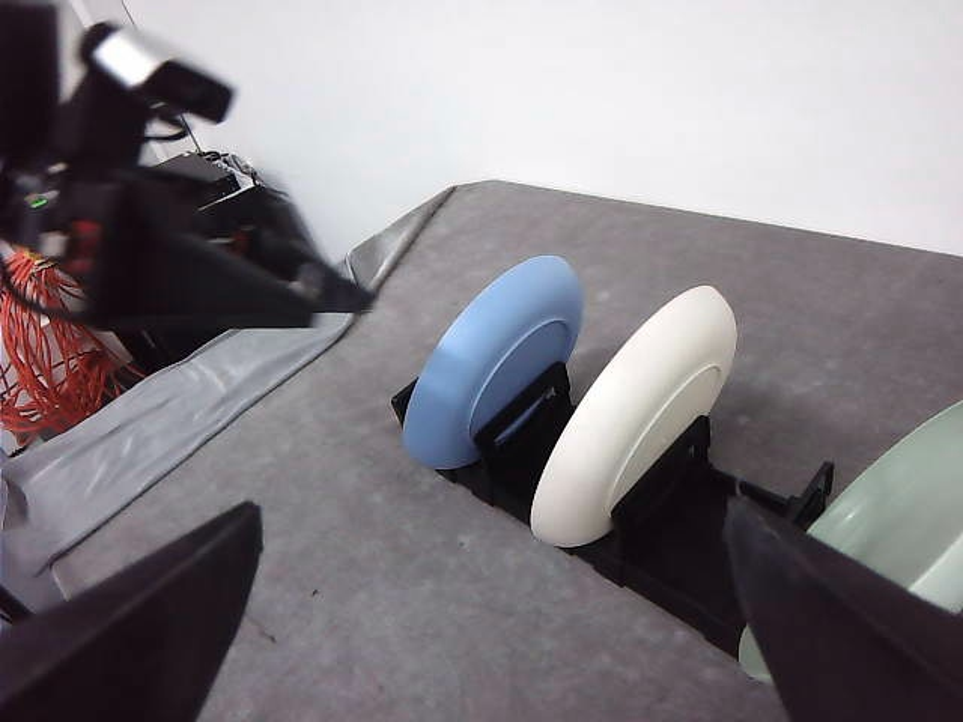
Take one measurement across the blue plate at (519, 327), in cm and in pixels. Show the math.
Real size ~ 18.4 cm
Opposite edges: (408, 452), (572, 272)
Size in pixels = sqrt((572 - 408)**2 + (452 - 272)**2) = 244 px
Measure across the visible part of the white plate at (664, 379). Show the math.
Real size ~ 18.5 cm
Opposite edges: (534, 534), (727, 305)
Size in pixels = sqrt((727 - 534)**2 + (534 - 305)**2) = 299 px
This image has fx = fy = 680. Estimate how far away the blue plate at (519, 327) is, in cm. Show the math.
Depth = focal length * real size / size in pixels = 680 * 18.4 / 244 = 51.3 cm
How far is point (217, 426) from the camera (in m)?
0.759
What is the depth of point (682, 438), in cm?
47.2
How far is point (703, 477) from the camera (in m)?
0.520
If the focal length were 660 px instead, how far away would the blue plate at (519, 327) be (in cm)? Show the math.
Depth = focal length * real size / size in pixels = 660 * 18.4 / 244 = 49.8 cm
